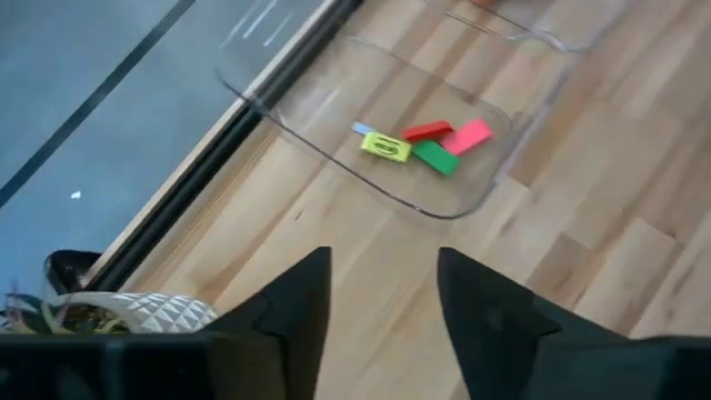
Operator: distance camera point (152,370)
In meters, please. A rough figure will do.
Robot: It's about 0.03 meters away.
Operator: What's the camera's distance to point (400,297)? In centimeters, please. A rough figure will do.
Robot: About 34 centimeters from the camera.
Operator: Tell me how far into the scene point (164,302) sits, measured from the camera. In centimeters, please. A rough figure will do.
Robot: 29 centimeters.
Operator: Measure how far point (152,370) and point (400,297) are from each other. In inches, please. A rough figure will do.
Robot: It comes to 12 inches.
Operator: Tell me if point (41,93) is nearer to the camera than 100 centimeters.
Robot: Nope.
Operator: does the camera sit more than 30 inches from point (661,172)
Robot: Nope.
